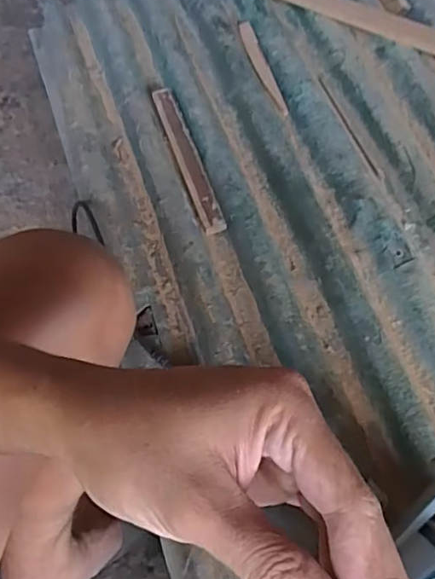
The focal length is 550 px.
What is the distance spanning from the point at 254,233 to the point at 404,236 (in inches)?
7.92

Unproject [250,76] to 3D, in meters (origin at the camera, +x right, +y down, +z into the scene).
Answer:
(0.050, -0.328, 0.849)

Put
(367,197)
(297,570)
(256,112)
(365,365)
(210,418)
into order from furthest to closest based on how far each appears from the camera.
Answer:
1. (256,112)
2. (367,197)
3. (365,365)
4. (210,418)
5. (297,570)

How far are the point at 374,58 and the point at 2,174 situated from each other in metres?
0.699

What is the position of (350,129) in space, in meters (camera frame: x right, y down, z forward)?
(0.196, -0.237, 0.818)

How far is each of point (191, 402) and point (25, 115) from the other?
3.596ft

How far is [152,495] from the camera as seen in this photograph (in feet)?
0.639

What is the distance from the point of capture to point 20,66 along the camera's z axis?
1.230 metres

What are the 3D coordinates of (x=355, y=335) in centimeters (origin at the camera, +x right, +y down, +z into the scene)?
(16.6, 5.6, 66.5)

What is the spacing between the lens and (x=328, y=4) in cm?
92.4

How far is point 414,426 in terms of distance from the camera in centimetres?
60.5

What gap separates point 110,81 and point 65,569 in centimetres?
70.9

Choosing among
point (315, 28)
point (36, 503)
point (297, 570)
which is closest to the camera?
point (297, 570)

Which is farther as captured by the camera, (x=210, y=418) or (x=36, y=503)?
(x=36, y=503)

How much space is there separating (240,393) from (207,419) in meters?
0.015

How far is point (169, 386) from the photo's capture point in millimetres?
213

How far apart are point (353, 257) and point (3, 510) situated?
20.06 inches

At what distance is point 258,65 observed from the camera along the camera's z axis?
0.861 meters

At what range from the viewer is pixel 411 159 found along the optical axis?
2.522ft

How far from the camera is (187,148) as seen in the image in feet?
2.645

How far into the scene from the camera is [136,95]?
86.1 cm

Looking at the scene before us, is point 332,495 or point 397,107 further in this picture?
point 397,107

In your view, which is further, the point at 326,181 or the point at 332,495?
the point at 326,181
